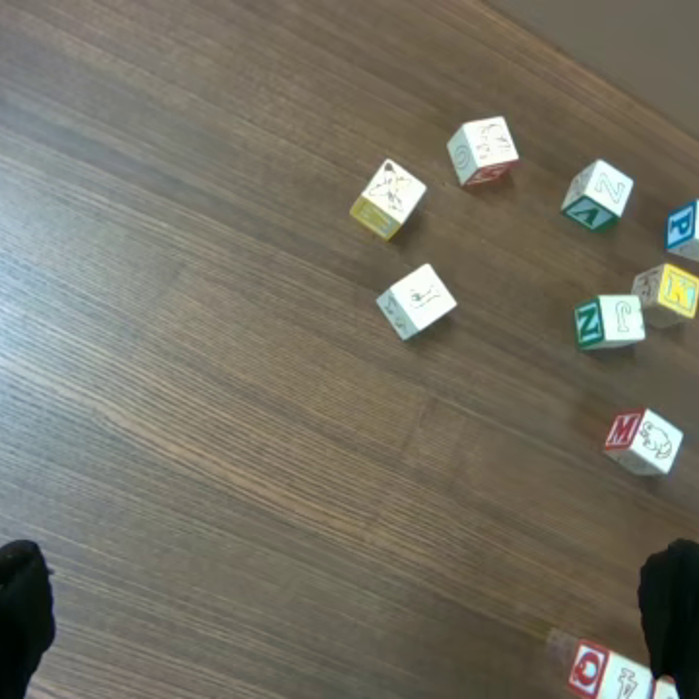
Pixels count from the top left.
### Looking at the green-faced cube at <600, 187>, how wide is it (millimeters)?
36 mm.

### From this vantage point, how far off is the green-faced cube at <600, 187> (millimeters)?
409 mm.

